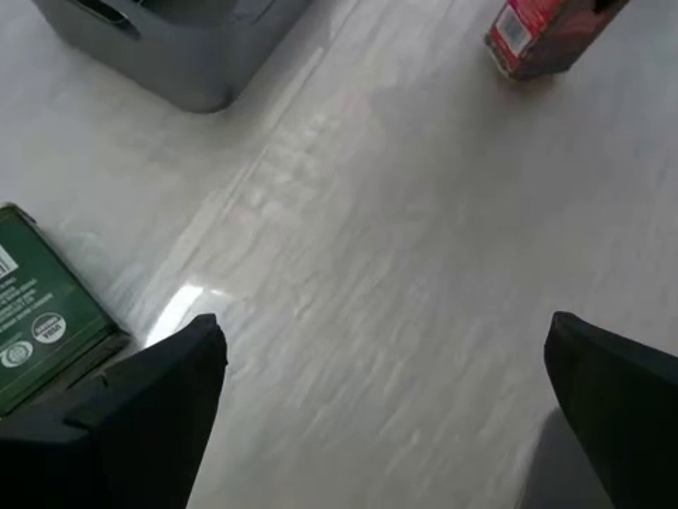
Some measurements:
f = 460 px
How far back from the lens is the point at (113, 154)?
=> 28.2 cm
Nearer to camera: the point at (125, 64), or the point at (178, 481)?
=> the point at (178, 481)
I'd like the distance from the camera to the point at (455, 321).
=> 29.5 cm
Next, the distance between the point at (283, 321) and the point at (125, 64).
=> 18.2 cm
